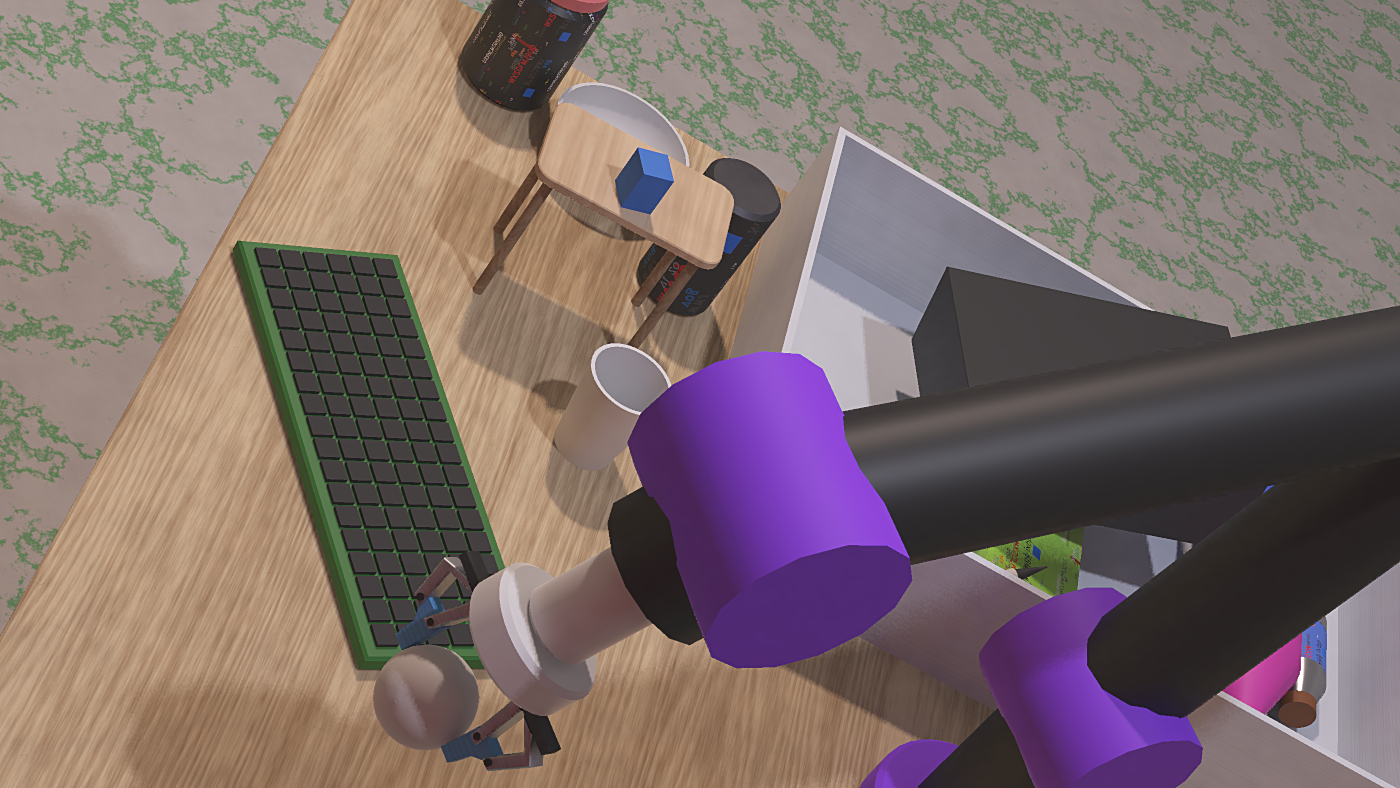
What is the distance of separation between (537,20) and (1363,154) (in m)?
2.80

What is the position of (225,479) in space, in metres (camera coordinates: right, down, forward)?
(-0.316, 0.057, 1.776)

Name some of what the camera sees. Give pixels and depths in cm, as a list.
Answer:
- keyboard (368,436): 184.2 cm
- block (644,180): 193.1 cm

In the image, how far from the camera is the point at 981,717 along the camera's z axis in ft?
6.56

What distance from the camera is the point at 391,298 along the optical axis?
6.373 ft

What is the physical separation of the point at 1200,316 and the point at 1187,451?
265.9 centimetres

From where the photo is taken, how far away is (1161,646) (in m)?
1.69

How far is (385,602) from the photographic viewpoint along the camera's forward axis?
1754 mm

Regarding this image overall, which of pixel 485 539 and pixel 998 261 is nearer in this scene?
pixel 485 539

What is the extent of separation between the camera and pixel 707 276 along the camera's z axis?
6.849 ft

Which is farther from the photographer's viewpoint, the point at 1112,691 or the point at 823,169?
the point at 823,169

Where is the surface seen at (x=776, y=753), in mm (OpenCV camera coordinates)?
(54, 252, 1869)

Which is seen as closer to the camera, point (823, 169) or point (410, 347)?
point (410, 347)

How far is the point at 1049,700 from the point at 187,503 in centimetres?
57.7

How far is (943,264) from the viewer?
224.6 centimetres

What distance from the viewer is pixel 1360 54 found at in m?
4.85

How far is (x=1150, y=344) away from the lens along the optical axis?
2133 mm

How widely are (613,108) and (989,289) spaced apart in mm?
351
